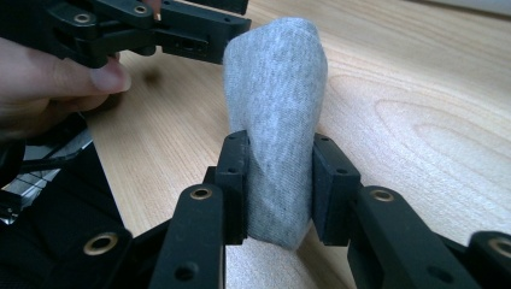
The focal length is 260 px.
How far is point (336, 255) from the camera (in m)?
0.10
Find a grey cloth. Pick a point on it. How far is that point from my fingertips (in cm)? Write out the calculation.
Where the fingertips would meet: at (275, 159), depth ≈ 11.2 cm
Grey cloth: at (274, 57), depth ≈ 8.2 cm
Forward = object depth − fingertip depth = 8.2 − 11.2 = -3.0 cm
Right of the fingertips ≈ -0.3 cm
Down from the fingertips ≈ -3.4 cm
Total distance = √(forward² + right² + down²) = √((-3.0)² + (-0.3)² + (-3.4)²) = 4.5 cm
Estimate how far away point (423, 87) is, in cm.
12.3
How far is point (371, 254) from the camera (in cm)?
6.2
